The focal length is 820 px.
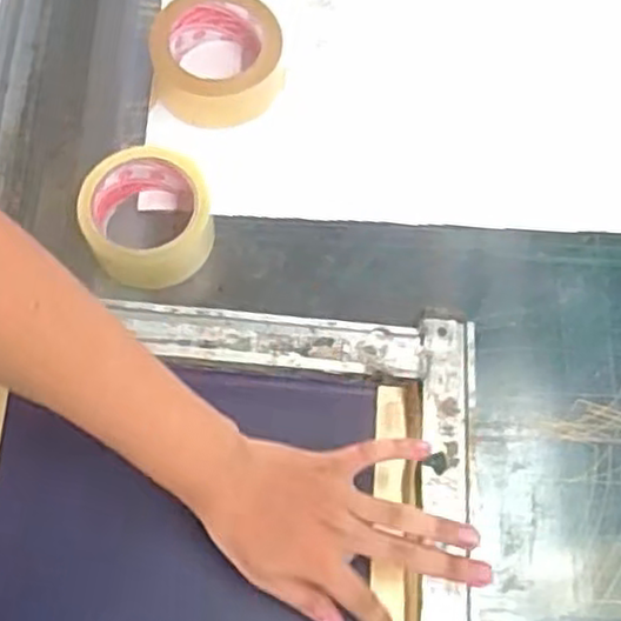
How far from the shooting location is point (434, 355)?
1.978 ft

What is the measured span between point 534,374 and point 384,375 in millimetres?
120

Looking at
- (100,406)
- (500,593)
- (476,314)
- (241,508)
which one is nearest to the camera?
(100,406)

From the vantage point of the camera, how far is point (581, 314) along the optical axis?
2.126 ft

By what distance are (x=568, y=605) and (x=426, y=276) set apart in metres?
0.257

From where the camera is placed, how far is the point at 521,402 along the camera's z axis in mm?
620

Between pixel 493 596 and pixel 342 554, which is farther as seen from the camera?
pixel 493 596

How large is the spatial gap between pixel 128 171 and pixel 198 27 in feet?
0.494

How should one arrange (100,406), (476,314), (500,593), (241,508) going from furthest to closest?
(476,314) > (500,593) > (241,508) > (100,406)

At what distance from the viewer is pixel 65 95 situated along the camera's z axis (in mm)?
695

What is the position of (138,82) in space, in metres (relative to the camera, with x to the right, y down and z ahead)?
(-0.148, -0.195, 0.699)

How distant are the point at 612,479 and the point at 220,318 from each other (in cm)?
30.7

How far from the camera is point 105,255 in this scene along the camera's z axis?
1.998 feet

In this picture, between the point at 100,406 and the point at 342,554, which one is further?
the point at 342,554

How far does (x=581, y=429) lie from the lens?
2.019 feet

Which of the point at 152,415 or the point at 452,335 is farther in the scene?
the point at 452,335

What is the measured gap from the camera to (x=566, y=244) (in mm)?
665

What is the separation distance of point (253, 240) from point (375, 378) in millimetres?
154

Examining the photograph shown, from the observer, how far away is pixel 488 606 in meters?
0.568

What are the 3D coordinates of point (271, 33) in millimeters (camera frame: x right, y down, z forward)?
(-33, -229, 681)

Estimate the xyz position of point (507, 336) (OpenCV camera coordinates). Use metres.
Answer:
(0.151, 0.020, 0.637)

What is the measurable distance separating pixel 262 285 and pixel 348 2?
29.5cm

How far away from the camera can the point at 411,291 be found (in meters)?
0.645
